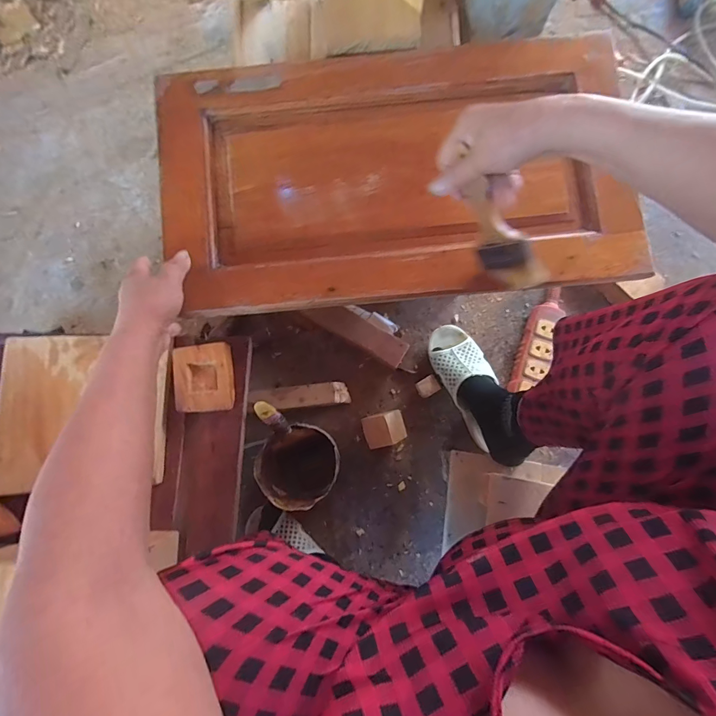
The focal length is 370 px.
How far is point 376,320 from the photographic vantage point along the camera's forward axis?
685 mm

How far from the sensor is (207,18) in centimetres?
87.0

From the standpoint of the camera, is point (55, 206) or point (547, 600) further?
point (55, 206)

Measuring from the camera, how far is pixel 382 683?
19.5 cm

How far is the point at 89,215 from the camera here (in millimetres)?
765

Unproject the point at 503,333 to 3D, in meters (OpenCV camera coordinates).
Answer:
(0.270, -0.045, 0.690)

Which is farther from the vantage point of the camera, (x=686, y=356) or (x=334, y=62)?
(x=334, y=62)

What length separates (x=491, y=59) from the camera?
491 mm

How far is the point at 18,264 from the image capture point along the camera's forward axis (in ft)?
2.428

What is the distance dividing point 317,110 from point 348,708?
1.919 ft

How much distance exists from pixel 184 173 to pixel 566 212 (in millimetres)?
492

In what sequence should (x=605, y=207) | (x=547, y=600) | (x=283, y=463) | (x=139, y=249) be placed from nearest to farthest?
1. (x=547, y=600)
2. (x=605, y=207)
3. (x=283, y=463)
4. (x=139, y=249)

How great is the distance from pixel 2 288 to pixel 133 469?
2.468ft

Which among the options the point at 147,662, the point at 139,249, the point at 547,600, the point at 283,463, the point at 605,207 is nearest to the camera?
the point at 147,662

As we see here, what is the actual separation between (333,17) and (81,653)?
672mm

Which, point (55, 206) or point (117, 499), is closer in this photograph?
point (117, 499)

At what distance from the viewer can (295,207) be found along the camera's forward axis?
0.488 m

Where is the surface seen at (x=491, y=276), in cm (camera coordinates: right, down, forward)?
(15.9, -9.7, 44.4)

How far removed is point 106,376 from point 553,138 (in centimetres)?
39.2

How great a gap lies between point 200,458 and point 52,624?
30.3 centimetres

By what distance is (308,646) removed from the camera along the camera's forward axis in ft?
0.826

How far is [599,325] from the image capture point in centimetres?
39.8

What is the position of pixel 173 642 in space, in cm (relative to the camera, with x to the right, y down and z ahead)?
(-9.6, 14.7, 19.3)
